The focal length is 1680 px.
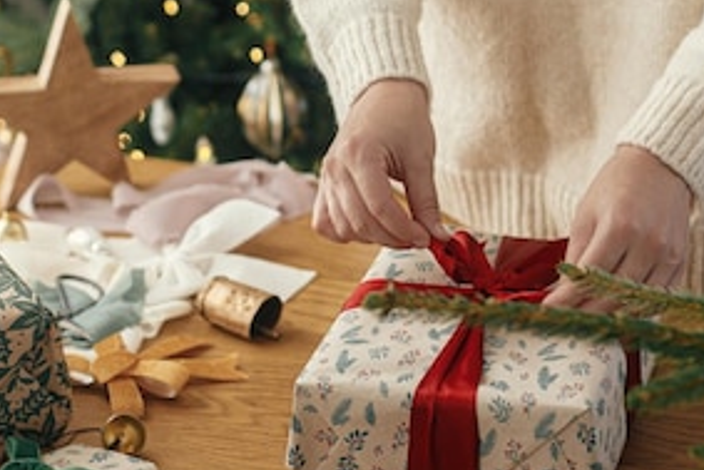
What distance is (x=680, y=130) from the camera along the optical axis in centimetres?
119

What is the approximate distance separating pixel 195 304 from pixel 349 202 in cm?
19

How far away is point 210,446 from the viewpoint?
1173 millimetres

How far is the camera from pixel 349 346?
1.12m

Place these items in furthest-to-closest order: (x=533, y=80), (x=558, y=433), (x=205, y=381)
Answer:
1. (x=533, y=80)
2. (x=205, y=381)
3. (x=558, y=433)

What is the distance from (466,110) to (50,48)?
1.34ft

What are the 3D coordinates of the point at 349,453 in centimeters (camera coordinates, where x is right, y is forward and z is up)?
(0, 108, -14)

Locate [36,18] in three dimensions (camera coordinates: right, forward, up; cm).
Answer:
(-53, 288, 37)

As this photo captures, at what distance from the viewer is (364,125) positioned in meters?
1.26

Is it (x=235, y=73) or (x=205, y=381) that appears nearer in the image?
(x=205, y=381)

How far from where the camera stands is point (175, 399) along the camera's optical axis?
1.24m

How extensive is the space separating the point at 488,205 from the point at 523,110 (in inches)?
3.9

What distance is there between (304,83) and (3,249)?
142 centimetres

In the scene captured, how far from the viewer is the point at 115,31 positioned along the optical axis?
2752 mm

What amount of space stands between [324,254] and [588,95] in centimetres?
27

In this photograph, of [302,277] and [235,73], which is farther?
[235,73]

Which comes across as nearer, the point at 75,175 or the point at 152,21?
the point at 75,175

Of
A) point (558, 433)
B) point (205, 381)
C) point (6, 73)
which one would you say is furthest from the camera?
point (6, 73)

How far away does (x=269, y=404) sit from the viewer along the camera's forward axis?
1224 mm

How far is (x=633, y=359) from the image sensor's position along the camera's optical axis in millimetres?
1143

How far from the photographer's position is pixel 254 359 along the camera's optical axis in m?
1.29

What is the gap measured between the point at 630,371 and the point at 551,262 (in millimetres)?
96

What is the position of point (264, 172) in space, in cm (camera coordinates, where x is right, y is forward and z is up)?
(-8, 160, 6)
